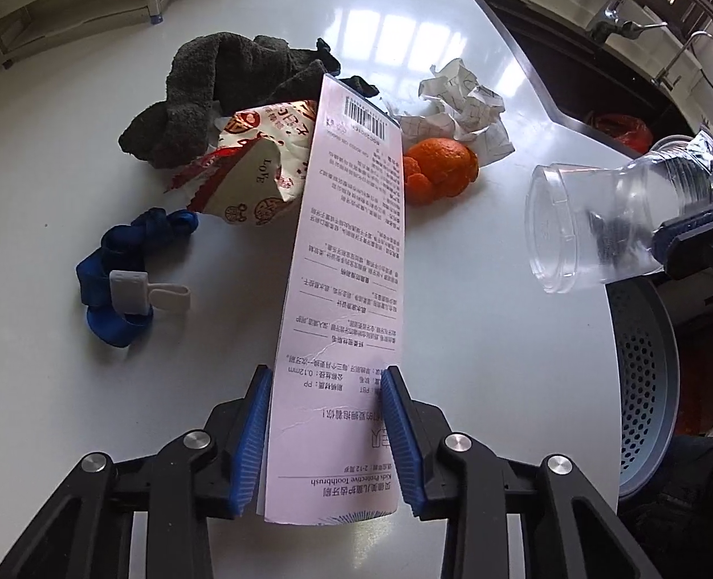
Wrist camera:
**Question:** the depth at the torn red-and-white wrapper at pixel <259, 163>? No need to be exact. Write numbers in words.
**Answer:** eleven centimetres

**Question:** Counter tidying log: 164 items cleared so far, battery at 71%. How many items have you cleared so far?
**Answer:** 164 items

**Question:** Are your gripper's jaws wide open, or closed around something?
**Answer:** Closed around something

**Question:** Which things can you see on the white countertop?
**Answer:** Toothbrush package, snack wrapper, dark cloth, blue strap, orange fruit, crumpled paper, clear plastic cup

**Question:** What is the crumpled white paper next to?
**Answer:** The orange fruit

